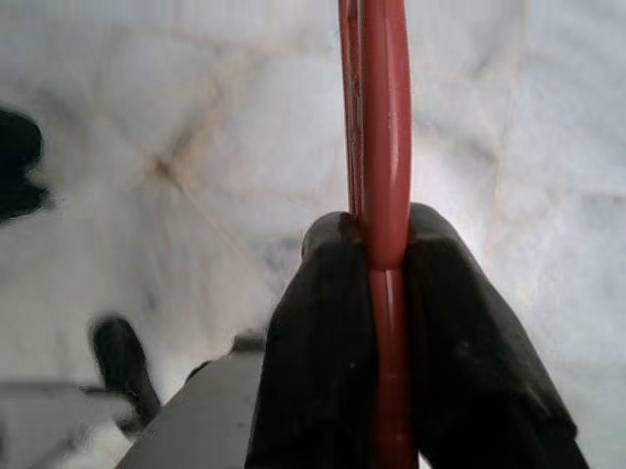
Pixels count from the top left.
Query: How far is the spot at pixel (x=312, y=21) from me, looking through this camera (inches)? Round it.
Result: about 24 inches
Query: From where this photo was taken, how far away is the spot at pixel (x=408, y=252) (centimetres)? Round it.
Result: about 7 centimetres
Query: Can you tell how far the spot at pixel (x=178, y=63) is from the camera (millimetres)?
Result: about 619 millimetres
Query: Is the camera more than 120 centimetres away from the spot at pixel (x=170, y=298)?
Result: no
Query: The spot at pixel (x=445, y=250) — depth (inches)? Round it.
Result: about 3 inches
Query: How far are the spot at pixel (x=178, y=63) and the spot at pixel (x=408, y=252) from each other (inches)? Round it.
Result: about 26 inches
